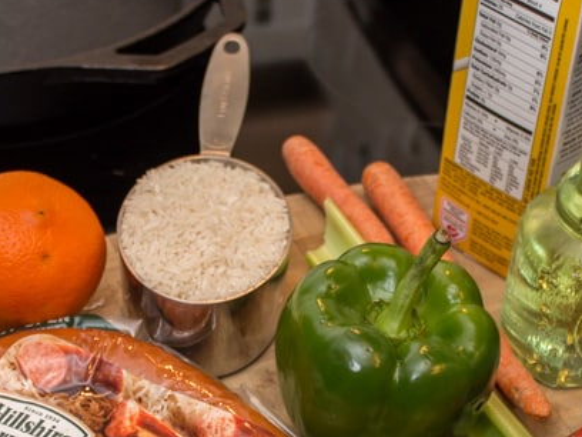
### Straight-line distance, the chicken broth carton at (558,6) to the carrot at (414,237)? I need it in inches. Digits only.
6.1

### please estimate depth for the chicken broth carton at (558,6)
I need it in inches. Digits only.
36.7

